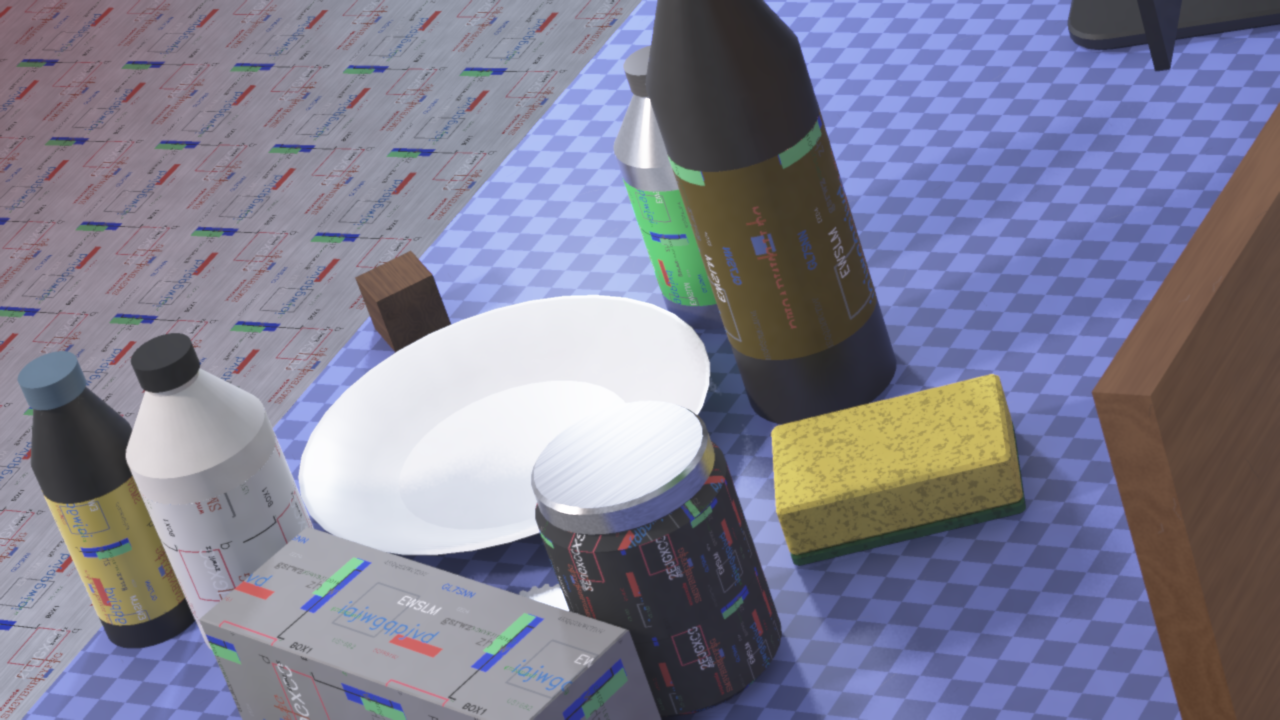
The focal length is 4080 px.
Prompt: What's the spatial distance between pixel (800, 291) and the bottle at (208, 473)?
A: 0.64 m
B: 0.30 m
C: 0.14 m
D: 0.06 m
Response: B

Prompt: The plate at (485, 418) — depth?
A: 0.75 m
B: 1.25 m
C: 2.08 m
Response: C

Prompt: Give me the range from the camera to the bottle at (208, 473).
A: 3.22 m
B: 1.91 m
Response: B

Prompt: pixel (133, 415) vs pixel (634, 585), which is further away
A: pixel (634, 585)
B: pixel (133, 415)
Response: B

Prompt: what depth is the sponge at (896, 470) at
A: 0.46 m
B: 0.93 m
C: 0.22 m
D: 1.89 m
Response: D

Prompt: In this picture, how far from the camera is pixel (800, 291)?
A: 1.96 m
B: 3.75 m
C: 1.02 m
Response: A

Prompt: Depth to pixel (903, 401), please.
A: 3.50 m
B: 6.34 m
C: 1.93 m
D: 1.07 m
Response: C

